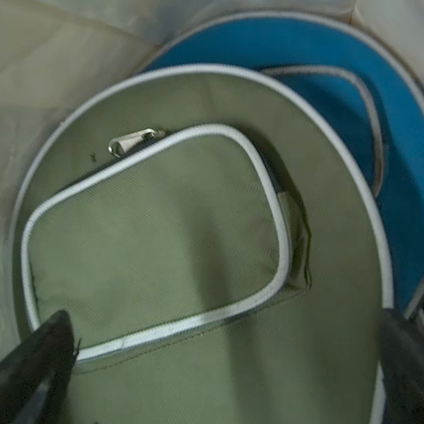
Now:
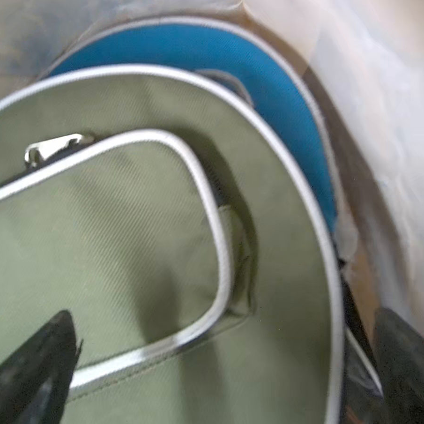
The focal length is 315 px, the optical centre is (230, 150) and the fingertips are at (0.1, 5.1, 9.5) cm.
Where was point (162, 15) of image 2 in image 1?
[280, 8]
